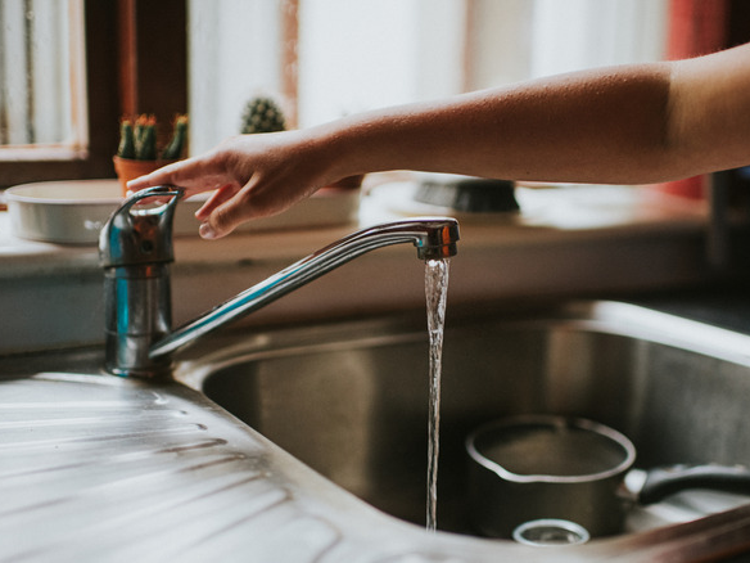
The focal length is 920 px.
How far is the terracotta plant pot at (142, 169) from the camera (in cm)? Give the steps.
Edges: (113, 163), (168, 163)
Physical size ≈ 6.2 cm
Size in the image = 168 − 113 = 55 px
Depth = focal length × physical size ÷ size in the image = 920 × 6.2 ÷ 55 = 103.7 cm
